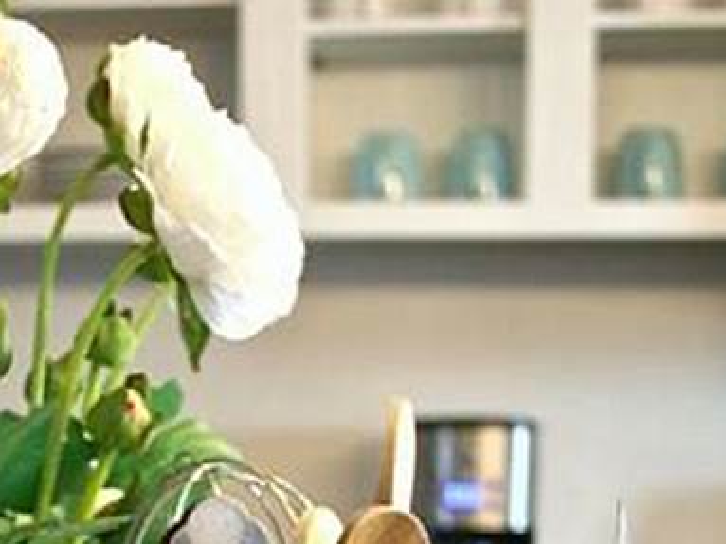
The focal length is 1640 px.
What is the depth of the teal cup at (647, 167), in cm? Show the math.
Edges: (611, 164), (683, 164)
True size ≈ 9.2 cm
Size in the image = 683 − 611 = 72 px
Distance from the camera = focal length × true size ÷ size in the image = 1640 × 9.2 ÷ 72 = 209.6 cm
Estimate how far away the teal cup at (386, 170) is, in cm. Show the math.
Edges: (348, 166), (424, 166)
True size ≈ 9.8 cm
Size in the image = 424 − 348 = 76 px
Distance from the camera = focal length × true size ÷ size in the image = 1640 × 9.8 ÷ 76 = 211.5 cm
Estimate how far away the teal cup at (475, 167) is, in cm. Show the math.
Edges: (479, 125), (479, 200)
True size ≈ 9.6 cm
Size in the image = 200 − 125 = 75 px
Distance from the camera = focal length × true size ÷ size in the image = 1640 × 9.6 ÷ 75 = 209.9 cm
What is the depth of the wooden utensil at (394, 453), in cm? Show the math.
Edges: (405, 398), (393, 508)
True size ≈ 4.8 cm
Size in the image = √((405 − 393)² + (508 − 398)²) = 111 px
Distance from the camera = focal length × true size ÷ size in the image = 1640 × 4.8 ÷ 111 = 70.9 cm
